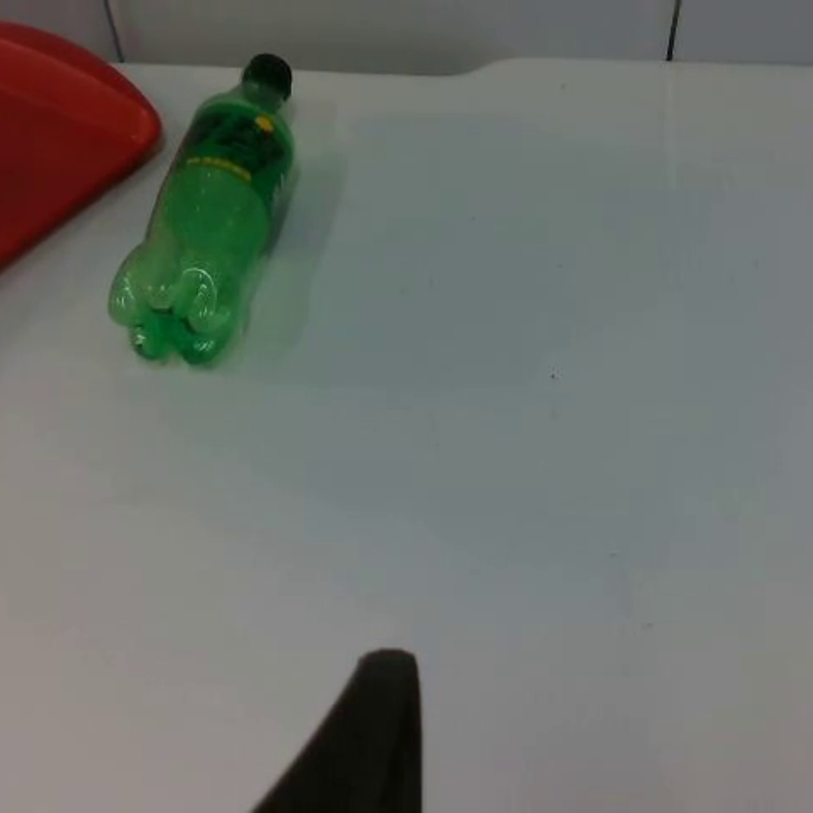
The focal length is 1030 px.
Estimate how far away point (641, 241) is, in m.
0.596
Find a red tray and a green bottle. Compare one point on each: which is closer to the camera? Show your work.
Red tray: at (36, 126), depth ≈ 67.0 cm
Green bottle: at (183, 287), depth ≈ 50.6 cm
Comparison: 50.6 < 67.0
Closer to the camera: green bottle
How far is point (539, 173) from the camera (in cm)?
64.0
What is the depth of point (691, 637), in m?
0.428
